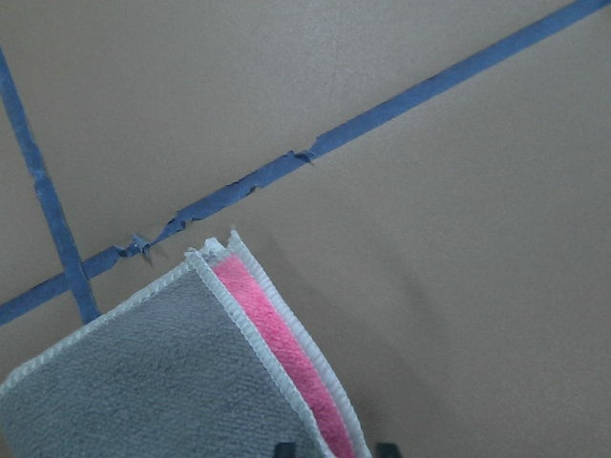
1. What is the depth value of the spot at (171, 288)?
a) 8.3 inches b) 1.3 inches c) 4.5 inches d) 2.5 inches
a
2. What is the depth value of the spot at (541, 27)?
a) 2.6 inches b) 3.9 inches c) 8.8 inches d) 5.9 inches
c
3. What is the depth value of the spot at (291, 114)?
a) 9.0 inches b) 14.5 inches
a
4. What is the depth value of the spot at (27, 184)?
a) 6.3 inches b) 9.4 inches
b
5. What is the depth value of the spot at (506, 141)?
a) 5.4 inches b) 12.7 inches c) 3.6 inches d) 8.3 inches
d
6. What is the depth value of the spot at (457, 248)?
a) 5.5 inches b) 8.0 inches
b
